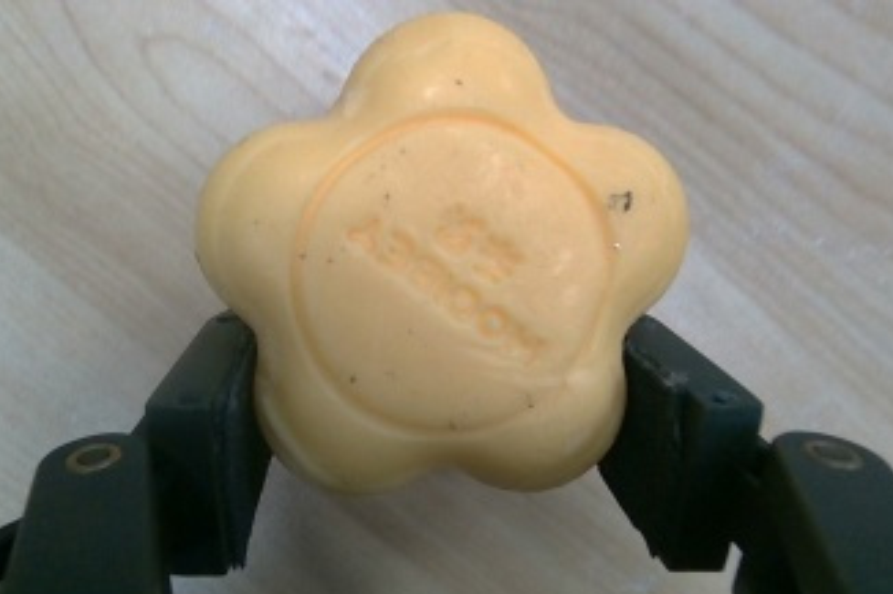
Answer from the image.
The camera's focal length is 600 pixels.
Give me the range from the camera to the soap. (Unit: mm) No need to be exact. 66 mm
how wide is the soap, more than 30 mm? yes
